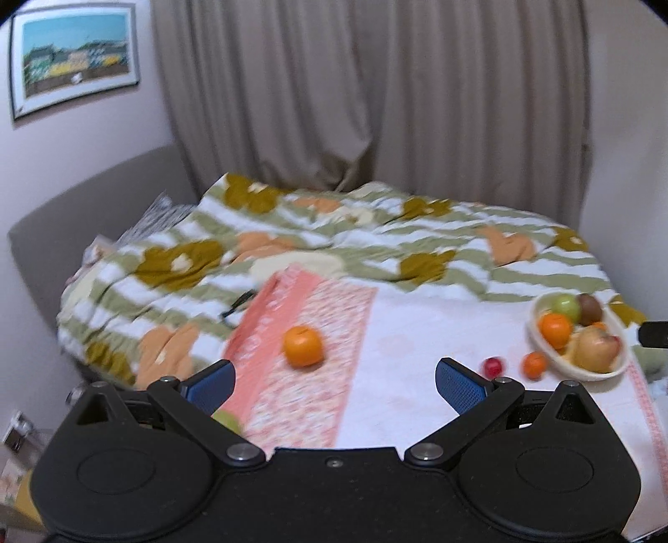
**depth of the surface at <140, 217>
Measure in meters. Answer in JSON.**
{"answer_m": 1.218}

**How far away does the surface at <460, 166> sit from the point where this was shot? Measure in meters. Answer in JSON.**
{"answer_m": 1.357}

**Please tell me the depth of the surface at <395, 229> as seen from the camera. Measure in meters. Answer in JSON.**
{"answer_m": 1.130}

**is the surface at <411, 343> more distant from the lens than the surface at <519, 188>
Answer in JSON.**
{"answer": false}

**The surface at <493, 259> and the surface at <415, 223>: which one is nearer to the camera? Answer in JSON.**
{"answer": "surface at <493, 259>"}

**The surface at <140, 217> from the surface at <519, 188>, distance? Measure in meters. Answer in JSON.**
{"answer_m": 1.858}

